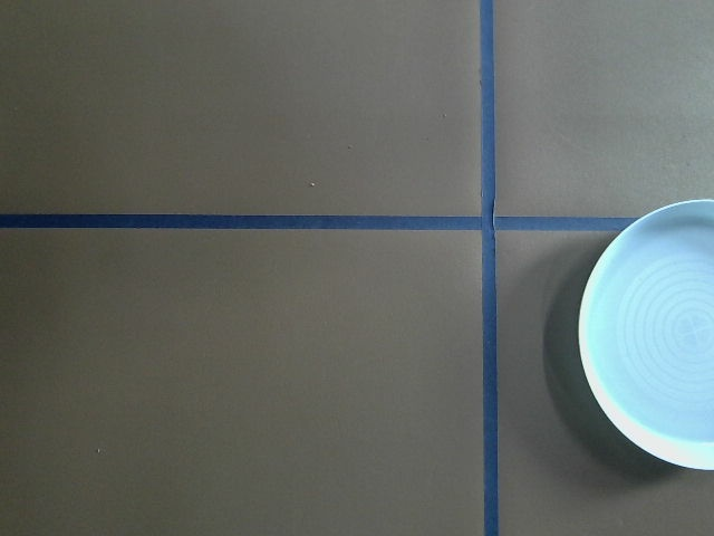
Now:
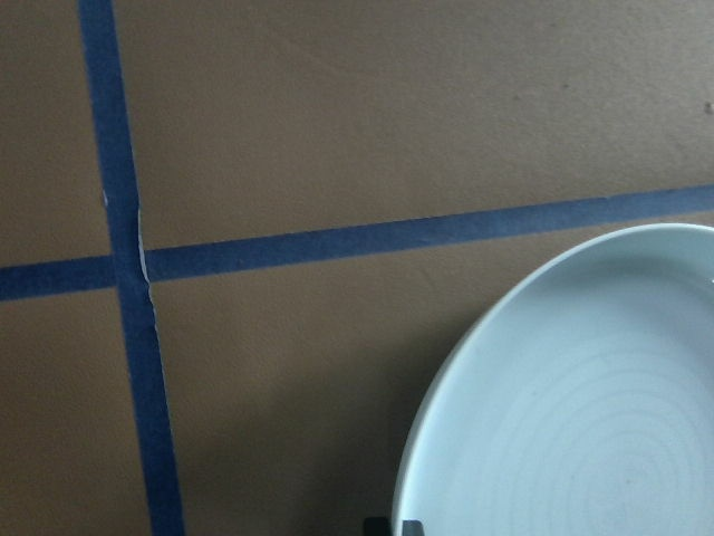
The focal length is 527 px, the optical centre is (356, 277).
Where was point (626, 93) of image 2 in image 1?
out of view
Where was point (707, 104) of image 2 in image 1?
out of view
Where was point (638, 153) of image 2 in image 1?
out of view
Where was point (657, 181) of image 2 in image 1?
out of view
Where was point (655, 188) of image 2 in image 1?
out of view
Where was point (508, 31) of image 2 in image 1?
[699, 134]
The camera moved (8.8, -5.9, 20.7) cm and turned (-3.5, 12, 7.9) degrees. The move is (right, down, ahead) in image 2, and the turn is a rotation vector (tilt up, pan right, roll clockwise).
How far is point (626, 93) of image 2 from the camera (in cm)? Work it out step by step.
In image 1: out of view, so can't triangulate
Depth by eye ≈ 22.7 cm
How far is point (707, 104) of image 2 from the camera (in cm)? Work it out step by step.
In image 1: out of view, so can't triangulate
Depth by eye ≈ 23.6 cm
